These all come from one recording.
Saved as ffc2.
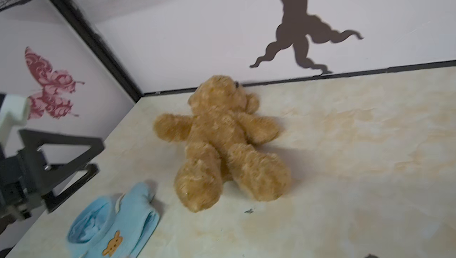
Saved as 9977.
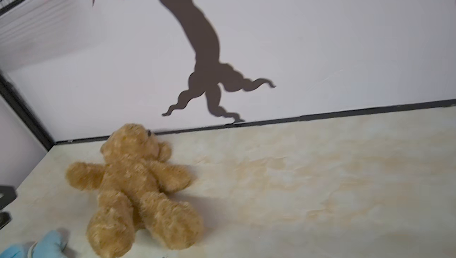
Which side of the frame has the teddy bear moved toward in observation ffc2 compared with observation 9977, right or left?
Right.
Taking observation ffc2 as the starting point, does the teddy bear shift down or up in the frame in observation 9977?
Down.
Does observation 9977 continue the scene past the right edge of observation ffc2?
Yes.
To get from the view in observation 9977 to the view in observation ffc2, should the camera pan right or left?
Left.
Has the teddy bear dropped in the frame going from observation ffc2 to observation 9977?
Yes.
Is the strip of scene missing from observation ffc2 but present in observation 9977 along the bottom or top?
Top.
